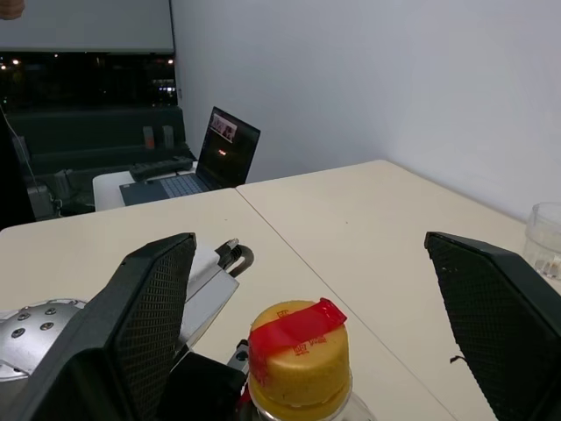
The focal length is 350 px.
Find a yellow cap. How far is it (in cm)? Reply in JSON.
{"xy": [298, 355], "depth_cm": 9.8}
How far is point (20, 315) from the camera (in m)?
0.147
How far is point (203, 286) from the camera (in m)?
0.144
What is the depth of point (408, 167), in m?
0.755
